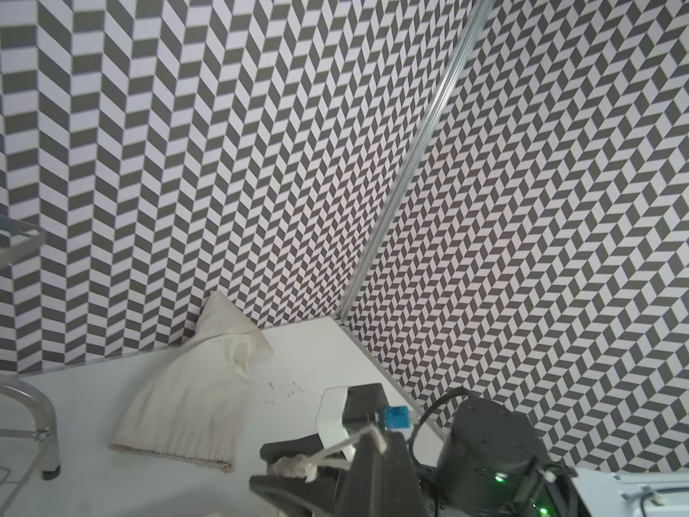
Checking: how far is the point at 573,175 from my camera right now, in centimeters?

Its depth is about 58.2 centimeters.

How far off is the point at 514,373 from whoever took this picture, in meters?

Its depth is about 0.654 meters.

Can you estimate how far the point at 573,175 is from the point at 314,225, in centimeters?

That's roughly 56.7 centimeters.

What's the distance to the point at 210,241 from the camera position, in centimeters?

56.6 centimeters from the camera.

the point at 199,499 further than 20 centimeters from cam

Yes

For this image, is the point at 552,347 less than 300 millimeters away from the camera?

No

